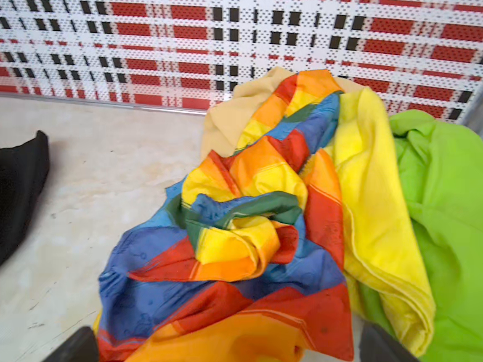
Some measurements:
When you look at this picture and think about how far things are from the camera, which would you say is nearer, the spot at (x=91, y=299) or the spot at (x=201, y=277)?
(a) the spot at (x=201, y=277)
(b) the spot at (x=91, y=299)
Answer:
(a)
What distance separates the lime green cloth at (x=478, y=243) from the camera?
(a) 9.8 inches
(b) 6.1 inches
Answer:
(a)
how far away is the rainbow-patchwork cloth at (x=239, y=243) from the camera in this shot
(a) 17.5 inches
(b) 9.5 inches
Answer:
(b)
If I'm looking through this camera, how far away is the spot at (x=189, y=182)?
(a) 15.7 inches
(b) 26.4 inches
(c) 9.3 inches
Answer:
(a)
